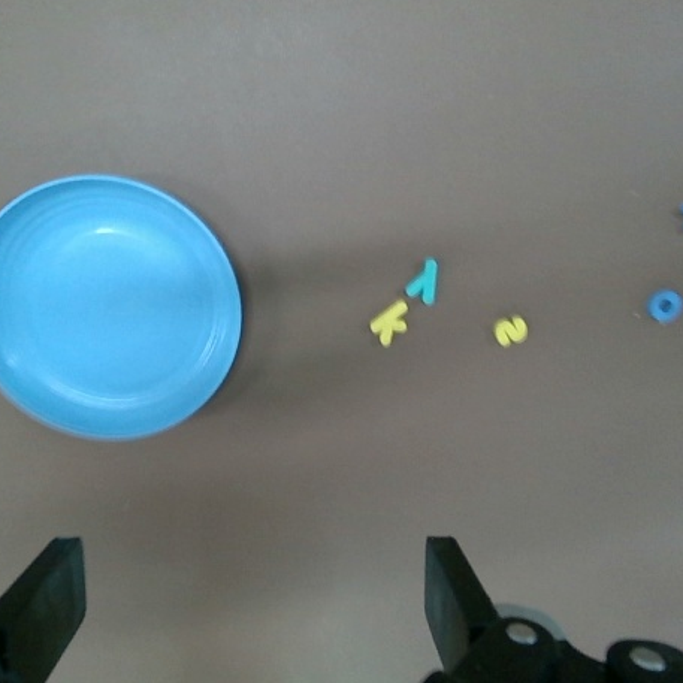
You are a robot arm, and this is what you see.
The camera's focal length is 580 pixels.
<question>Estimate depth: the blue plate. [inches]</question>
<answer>~17 inches</answer>
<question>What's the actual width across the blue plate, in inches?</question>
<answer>~8 inches</answer>
